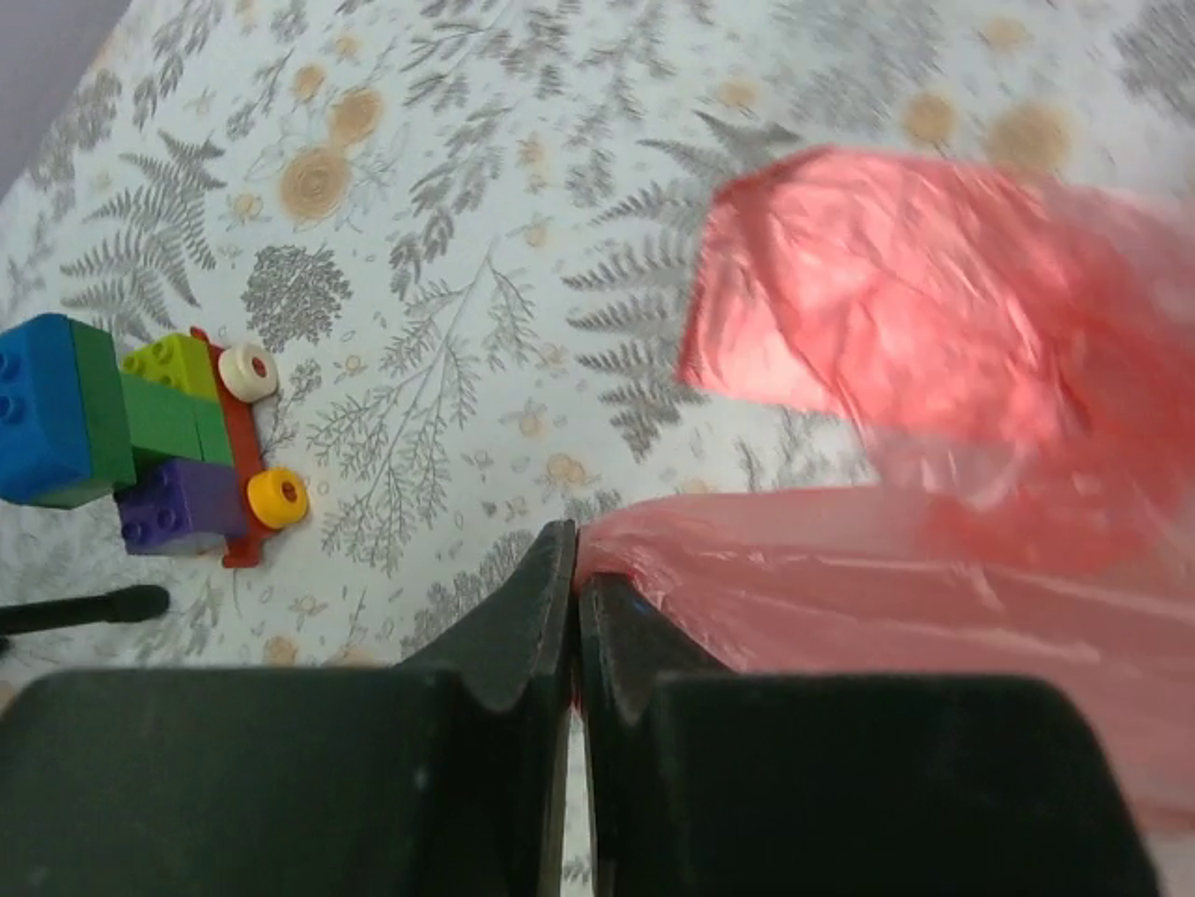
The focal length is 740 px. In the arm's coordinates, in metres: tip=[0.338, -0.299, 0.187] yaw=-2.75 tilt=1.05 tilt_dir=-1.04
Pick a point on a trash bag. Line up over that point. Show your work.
Trash bag: at (998, 322)
Spot straight below the gripper: (669, 559)
Error right in the picture ≈ 0.131 m
Error up in the picture ≈ 0.092 m
Picture right, in the arm's axes = (cos(yaw), sin(yaw)) = (cos(-2.75), sin(-2.75)) = (-0.924, -0.382)
Picture up, in the arm's axes = (-sin(yaw), cos(yaw)) = (0.382, -0.924)
Move = error right × picture right + error up × picture up = 0.131 × (-0.924, -0.382) + 0.092 × (0.382, -0.924) = (-0.086, -0.135) m
Goal = tip + move = (0.338, -0.299) + (-0.086, -0.135) = (0.252, -0.434) m
Length of the move = √((-0.086)² + (-0.135)²) = 0.160 m
Lined up already (within 0.02 m)? 0.160 ≥ 0.02, so no
